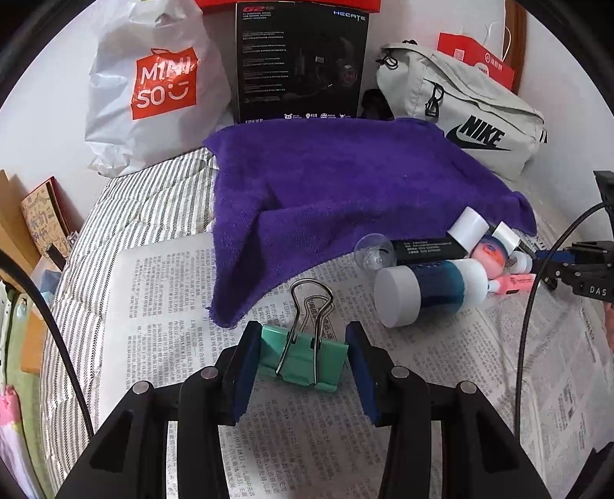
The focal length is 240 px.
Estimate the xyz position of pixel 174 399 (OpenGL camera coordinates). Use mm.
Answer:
(-46, -50, -60)

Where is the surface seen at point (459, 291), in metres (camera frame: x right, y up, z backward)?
(0.091, -0.023, -0.119)

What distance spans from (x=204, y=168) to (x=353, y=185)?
0.184 meters

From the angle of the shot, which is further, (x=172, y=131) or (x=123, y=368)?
(x=172, y=131)

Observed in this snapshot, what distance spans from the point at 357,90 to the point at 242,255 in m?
0.381

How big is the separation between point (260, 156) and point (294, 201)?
96mm

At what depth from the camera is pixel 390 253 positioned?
164mm

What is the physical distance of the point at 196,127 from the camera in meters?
0.274

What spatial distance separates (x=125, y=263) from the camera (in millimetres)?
153

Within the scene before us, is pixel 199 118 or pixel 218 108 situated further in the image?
pixel 218 108

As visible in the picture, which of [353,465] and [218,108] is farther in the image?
[218,108]

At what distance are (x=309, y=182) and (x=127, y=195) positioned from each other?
0.229m

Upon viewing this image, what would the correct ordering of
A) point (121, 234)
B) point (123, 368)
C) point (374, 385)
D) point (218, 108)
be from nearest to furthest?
point (374, 385) < point (123, 368) < point (121, 234) < point (218, 108)

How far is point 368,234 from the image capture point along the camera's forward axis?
16.7 centimetres

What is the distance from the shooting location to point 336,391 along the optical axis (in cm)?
10.8

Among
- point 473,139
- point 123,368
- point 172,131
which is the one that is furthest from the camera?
point 473,139

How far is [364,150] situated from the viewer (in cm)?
30.0

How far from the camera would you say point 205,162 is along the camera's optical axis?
279mm

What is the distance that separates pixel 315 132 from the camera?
0.297 metres

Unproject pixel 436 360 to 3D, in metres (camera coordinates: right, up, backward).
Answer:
(0.080, -0.066, -0.118)

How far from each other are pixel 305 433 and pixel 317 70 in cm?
43.7

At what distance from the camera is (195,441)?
0.133ft

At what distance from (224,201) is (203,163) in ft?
0.559
